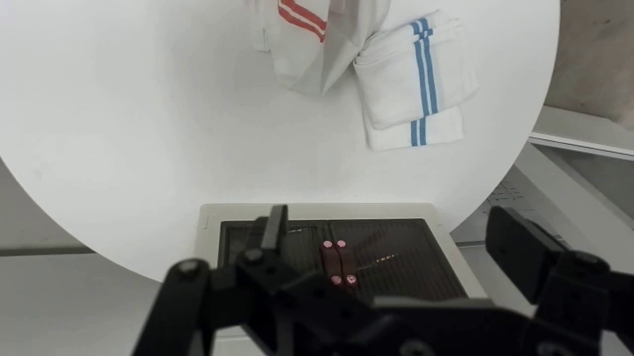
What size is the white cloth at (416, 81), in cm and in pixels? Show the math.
True size ≈ 19.6 cm
Opposite edges: (407, 25), (428, 144)
Apparent size = √((428 - 407)² + (144 - 25)²) = 121 px
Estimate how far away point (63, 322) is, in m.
0.808
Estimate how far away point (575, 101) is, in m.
1.644
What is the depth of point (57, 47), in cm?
49.4
